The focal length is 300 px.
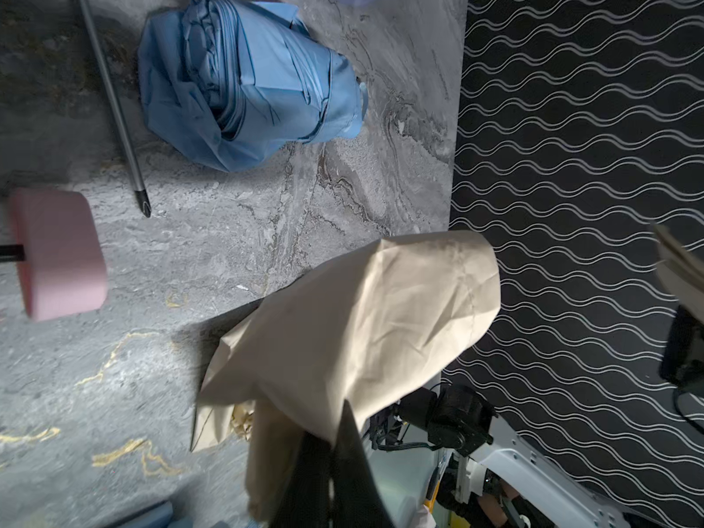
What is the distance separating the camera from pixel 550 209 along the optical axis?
2.113ft

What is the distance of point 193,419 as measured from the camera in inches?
8.56

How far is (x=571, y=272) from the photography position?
2.105 ft

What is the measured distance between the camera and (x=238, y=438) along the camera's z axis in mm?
258

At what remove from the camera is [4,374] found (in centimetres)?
12.9

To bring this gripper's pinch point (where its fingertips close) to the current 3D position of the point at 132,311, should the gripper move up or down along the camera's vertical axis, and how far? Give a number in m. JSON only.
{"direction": "up", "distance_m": 0.019}

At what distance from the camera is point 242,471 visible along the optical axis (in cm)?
26.8

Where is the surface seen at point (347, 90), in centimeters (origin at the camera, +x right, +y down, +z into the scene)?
(-0.5, -13.4, 23.8)

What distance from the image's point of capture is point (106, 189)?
15.1 cm

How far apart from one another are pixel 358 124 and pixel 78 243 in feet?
0.766

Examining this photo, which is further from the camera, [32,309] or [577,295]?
[577,295]

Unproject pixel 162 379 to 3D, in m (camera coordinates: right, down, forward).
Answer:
(-0.128, 0.072, 0.193)

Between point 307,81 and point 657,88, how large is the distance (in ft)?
2.201

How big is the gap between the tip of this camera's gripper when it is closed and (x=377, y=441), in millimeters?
461

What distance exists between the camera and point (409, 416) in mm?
532

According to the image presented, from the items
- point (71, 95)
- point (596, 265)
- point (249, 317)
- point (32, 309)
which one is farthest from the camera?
point (596, 265)

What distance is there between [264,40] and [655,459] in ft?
2.987

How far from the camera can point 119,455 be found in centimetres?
17.8

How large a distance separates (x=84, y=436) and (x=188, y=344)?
0.067 m

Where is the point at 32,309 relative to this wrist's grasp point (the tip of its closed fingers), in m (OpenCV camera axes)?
(-0.112, -0.030, 0.005)

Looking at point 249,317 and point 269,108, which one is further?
point 249,317

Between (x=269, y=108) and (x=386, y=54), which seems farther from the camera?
(x=386, y=54)

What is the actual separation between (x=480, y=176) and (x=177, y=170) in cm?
68.2

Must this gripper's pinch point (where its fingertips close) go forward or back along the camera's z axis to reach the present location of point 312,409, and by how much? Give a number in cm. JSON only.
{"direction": "back", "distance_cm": 2.0}

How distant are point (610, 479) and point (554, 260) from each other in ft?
1.436

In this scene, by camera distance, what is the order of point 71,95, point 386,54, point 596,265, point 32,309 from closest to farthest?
1. point 32,309
2. point 71,95
3. point 386,54
4. point 596,265

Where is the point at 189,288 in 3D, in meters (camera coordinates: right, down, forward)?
(-0.113, 0.016, 0.199)
